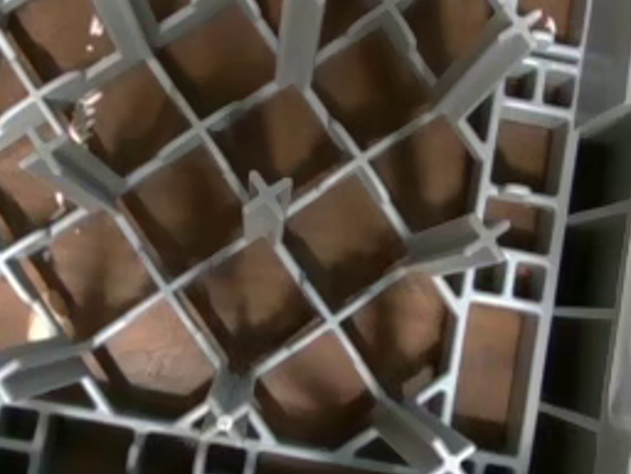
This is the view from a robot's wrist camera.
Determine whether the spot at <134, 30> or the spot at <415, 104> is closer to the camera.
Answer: the spot at <134, 30>
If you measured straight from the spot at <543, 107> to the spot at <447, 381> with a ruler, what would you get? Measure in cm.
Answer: 9.8 cm
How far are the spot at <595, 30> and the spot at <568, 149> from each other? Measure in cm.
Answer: 4.1 cm
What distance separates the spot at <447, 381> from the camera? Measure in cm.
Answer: 26.3 cm
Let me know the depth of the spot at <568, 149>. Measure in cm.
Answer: 27.4 cm
